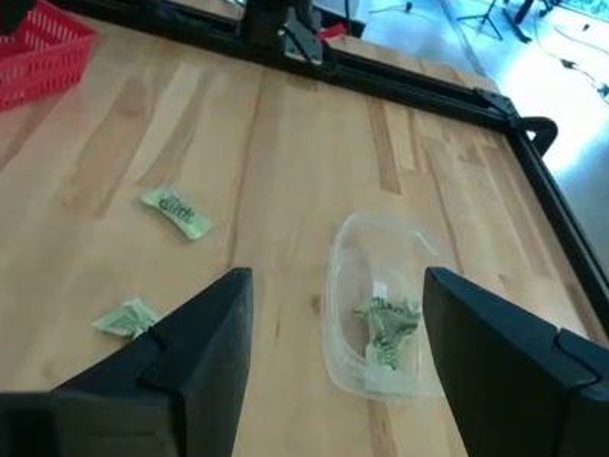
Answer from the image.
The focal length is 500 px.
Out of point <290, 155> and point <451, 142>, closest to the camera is point <290, 155>.
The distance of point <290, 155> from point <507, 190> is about 27 centimeters.
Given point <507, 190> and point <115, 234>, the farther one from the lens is point <507, 190>.
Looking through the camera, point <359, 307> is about 39 centimeters away.
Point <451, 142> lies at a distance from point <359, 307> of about 33 centimeters.
